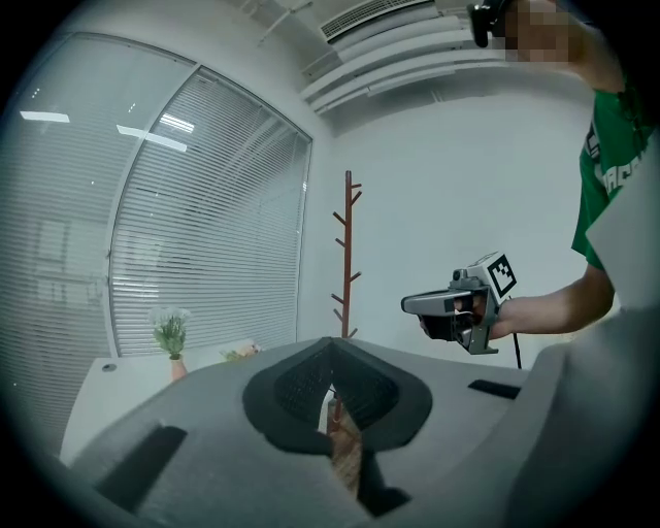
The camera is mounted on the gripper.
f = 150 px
Prompt: Please report the distance between the lens and the point at [332, 300].
Response: The point at [332, 300] lies at roughly 119.4 centimeters from the camera.

Prompt: Tell me the distance from the viewpoint to the point at [358, 231].
Response: By my estimate, the point at [358, 231] is 120.6 centimeters from the camera.

Prompt: please estimate depth for the point at [411, 132]
Response: The distance from the camera to the point at [411, 132] comes out to 106.1 centimeters.

Prompt: Can you tell how far the point at [301, 335] is from the camera?
Response: The distance between the lens and the point at [301, 335] is 112.1 centimeters.

